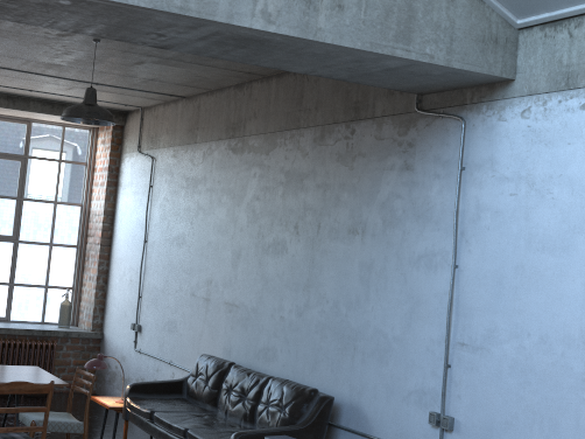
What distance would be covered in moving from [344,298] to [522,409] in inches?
92.3

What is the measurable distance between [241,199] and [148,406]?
2314mm

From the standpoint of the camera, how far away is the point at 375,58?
6.69m

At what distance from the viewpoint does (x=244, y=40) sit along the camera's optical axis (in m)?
6.45

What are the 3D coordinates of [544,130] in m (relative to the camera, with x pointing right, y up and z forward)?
(1.63, 0.58, 6.71)

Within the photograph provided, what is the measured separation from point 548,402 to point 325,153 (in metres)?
3.47

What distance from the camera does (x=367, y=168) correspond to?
858 centimetres

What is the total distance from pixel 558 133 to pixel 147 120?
7.85 metres

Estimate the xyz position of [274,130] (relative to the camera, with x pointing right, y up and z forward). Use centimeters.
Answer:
(-18, 88, 1018)

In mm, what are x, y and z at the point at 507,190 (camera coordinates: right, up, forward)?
(1444, 195, 6991)

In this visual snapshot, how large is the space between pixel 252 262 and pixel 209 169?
163cm

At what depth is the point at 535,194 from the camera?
674cm

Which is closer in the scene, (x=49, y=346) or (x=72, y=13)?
(x=72, y=13)

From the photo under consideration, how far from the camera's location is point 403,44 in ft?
21.6

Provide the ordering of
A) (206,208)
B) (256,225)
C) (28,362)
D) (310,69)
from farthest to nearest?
(28,362) → (206,208) → (256,225) → (310,69)

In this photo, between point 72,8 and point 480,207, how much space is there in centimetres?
310

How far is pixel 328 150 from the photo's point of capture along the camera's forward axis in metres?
9.19

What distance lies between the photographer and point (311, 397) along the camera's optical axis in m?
8.48

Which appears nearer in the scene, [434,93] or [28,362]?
[434,93]

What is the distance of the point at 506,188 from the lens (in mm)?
7003

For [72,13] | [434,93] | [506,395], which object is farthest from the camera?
[434,93]

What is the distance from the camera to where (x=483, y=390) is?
23.1ft

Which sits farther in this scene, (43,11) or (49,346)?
(49,346)
